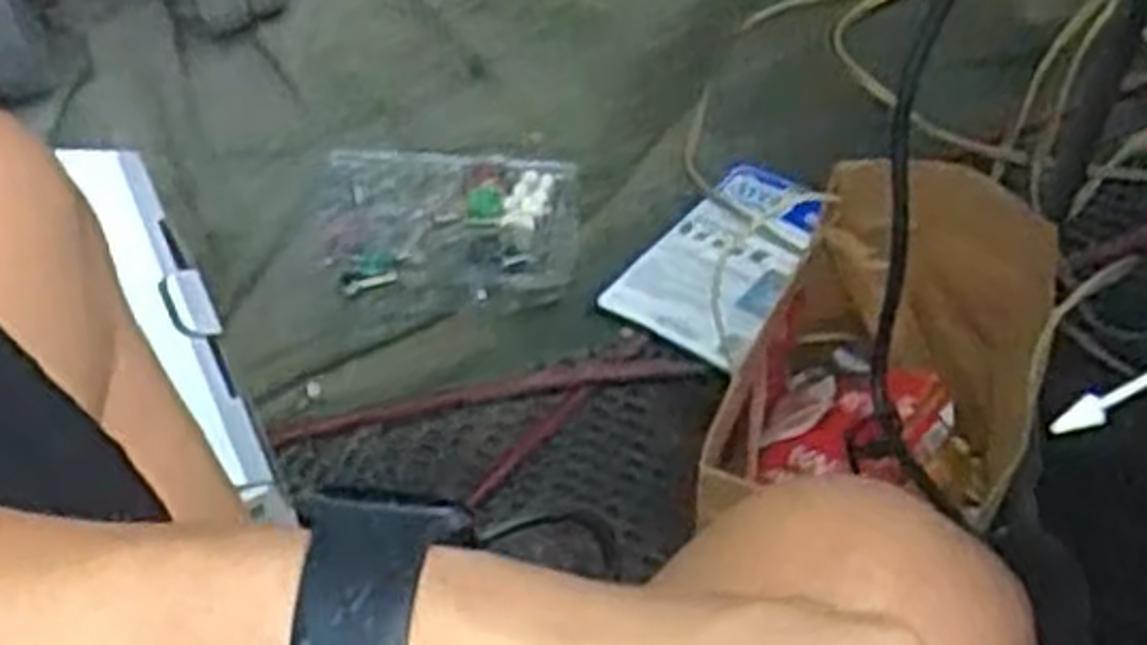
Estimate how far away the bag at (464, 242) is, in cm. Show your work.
Endpoints: (320, 224), (579, 237)
True size ≈ 19.9 cm
Apparent size = √((579 − 320)² + (237 − 224)²) = 259 px
Focal length ≈ 1440 px
Depth = focal length × true size / apparent size = 1440 × 19.9 / 259 = 110.6 cm
